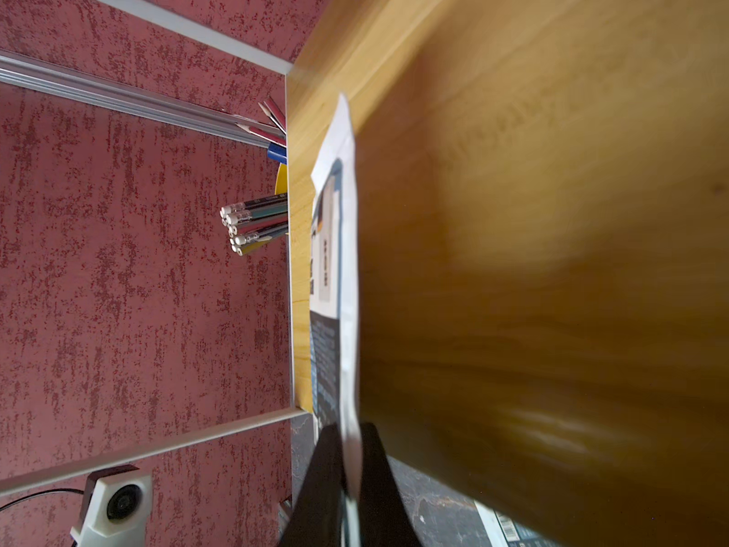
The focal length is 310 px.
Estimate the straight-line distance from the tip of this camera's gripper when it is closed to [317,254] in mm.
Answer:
65

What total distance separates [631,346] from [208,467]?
0.679 meters

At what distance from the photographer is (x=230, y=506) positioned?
570mm

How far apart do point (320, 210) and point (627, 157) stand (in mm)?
91

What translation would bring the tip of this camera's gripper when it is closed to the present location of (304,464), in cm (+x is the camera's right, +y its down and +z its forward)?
(-10.1, 25.9, 43.5)

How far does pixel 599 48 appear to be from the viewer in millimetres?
64

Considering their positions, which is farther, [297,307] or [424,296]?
[297,307]

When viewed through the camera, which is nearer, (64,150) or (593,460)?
(593,460)

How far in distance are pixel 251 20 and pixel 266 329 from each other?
1.648 ft

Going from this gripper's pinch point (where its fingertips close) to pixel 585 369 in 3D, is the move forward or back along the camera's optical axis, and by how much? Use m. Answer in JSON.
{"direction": "back", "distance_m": 0.031}

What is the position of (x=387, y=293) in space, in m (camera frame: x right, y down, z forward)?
(0.008, 0.007, 0.114)

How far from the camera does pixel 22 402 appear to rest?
417 mm

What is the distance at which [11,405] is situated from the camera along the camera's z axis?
411 millimetres

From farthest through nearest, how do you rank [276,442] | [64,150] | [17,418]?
[276,442]
[64,150]
[17,418]

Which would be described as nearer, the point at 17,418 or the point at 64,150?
the point at 17,418

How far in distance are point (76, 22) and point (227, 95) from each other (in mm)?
221

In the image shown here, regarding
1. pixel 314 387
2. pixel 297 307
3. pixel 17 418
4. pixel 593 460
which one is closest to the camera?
pixel 593 460

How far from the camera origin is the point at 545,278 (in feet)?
0.232

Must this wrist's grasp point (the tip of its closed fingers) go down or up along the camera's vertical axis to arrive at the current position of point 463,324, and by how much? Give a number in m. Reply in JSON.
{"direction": "up", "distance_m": 0.036}

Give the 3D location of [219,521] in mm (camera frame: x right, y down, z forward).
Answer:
(-268, 426, 556)

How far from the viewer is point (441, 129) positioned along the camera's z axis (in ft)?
0.304

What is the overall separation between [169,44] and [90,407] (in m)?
0.544

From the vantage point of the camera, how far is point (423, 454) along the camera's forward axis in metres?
0.100

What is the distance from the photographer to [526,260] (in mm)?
74

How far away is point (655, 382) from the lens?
57mm

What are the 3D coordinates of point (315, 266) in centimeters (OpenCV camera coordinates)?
(-2.1, -0.3, 12.7)

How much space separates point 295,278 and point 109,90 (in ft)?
1.960
